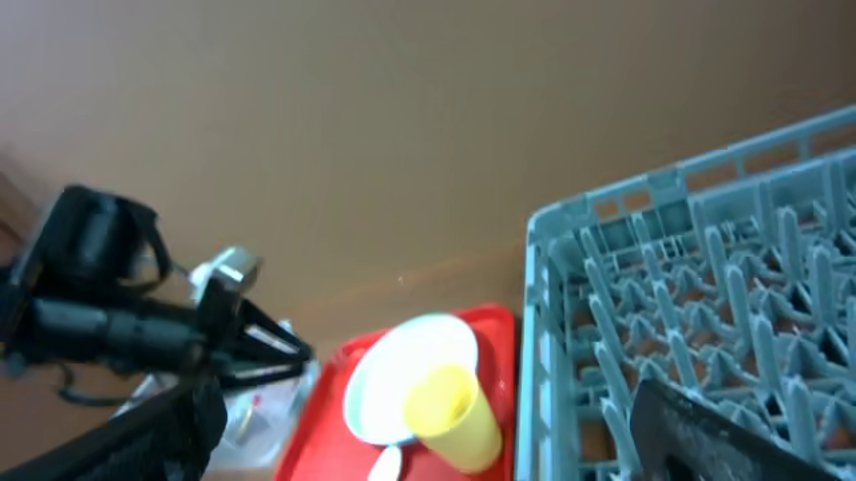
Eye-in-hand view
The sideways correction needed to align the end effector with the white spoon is 3.5 centimeters to the left.
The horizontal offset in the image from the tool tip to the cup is 2.1 centimeters to the right.
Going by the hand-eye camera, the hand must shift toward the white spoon down.
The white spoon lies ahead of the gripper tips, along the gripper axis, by 24.0 centimeters.
